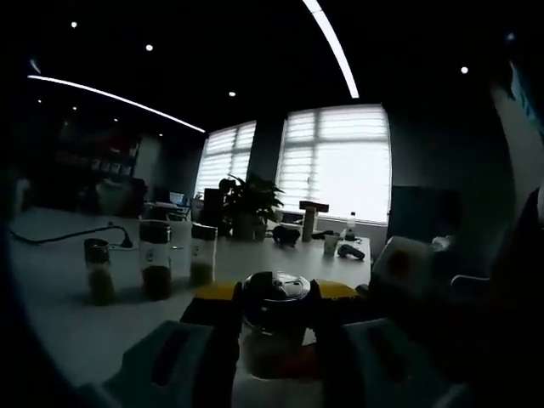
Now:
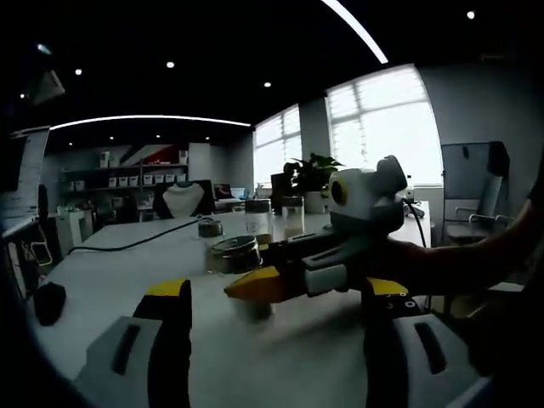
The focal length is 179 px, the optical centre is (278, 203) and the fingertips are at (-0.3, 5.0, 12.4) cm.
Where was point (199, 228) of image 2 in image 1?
[86, 249]
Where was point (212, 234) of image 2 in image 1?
[100, 259]
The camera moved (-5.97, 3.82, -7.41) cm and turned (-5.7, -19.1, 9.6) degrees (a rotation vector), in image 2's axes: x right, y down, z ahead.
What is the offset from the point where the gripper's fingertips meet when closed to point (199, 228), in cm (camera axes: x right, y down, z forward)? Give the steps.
Same point in image 1: (86, 249)
Lens distortion: too large to triangulate
Depth by eye: about 28.2 cm
Right of the camera: about -13.4 cm
Down from the camera: about 4.2 cm
Offset = (right, down, depth) - fingertips = (-13.4, 4.2, 28.2) - (-0.3, 5.0, 12.4) = (-13.1, -0.8, 15.8) cm
If I closed now, would that point be between the fingertips? no
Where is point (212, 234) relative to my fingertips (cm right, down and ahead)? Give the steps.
Same point in image 1: (100, 259)
Lens distortion: too large to triangulate
Depth by eye: about 28.3 cm
Right of the camera: about -10.9 cm
Down from the camera: about 5.2 cm
Offset = (right, down, depth) - fingertips = (-10.9, 5.2, 28.3) - (-0.3, 5.0, 12.4) = (-10.6, 0.2, 15.9) cm
If I closed now, would that point be between the fingertips? no
